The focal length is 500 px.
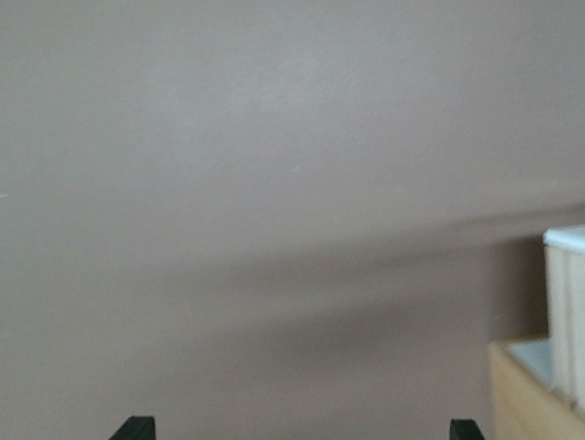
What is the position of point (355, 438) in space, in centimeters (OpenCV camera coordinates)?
(6.7, 23.3, 51.8)

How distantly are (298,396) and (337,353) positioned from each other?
0.061 m

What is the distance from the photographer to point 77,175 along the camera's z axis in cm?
48.3

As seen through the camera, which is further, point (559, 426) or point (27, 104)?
point (27, 104)

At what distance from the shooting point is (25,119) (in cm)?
47.7

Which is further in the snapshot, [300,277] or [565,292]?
[300,277]

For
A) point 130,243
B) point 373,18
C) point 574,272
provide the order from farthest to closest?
point 130,243, point 373,18, point 574,272

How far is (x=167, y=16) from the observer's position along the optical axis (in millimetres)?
463

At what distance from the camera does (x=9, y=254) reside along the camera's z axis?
49.4cm

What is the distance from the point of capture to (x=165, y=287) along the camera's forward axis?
496 millimetres

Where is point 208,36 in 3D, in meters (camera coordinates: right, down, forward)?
(-0.075, -0.165, 0.465)

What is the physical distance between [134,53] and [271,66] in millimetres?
124

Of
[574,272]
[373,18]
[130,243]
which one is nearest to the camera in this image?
[574,272]

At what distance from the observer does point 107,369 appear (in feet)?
1.664

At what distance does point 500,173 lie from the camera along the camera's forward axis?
1.571ft

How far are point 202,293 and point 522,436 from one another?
33.1cm

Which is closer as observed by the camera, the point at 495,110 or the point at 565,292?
the point at 565,292

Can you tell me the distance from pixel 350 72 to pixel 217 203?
176 mm

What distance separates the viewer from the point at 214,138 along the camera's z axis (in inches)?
18.79

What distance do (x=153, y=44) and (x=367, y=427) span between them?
1.420 ft

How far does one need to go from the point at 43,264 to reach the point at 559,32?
541 millimetres

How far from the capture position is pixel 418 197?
0.484 m

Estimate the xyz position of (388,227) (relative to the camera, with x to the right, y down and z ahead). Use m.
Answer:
(0.096, 0.007, 0.488)
